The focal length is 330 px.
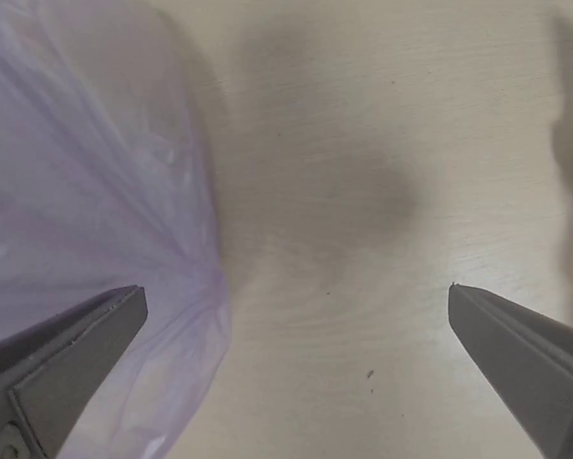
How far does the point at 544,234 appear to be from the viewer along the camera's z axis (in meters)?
0.146

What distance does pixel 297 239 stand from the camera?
188mm

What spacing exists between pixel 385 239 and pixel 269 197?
0.226 ft

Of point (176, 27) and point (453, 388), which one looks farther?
point (176, 27)

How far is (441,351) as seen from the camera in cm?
16.7

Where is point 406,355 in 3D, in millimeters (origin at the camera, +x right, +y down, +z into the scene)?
(63, 69, 173)

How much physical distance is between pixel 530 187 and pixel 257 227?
0.495 ft

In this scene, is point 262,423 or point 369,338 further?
point 262,423

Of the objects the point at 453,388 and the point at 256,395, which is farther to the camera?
the point at 256,395

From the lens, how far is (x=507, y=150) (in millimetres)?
148

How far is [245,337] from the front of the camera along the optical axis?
0.202m

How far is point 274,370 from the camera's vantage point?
197mm

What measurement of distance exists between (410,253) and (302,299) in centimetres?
6.3

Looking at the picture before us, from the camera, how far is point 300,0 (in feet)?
0.574

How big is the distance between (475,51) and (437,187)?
0.260 ft

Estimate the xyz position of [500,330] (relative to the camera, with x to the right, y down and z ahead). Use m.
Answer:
(0.051, 0.028, 0.074)

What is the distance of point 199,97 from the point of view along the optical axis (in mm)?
203

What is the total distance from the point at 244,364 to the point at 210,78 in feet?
0.600

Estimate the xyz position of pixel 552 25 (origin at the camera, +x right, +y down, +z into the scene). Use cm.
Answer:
(15.6, -10.5, 13.0)

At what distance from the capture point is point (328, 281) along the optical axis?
7.23 inches

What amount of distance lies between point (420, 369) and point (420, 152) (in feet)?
0.378
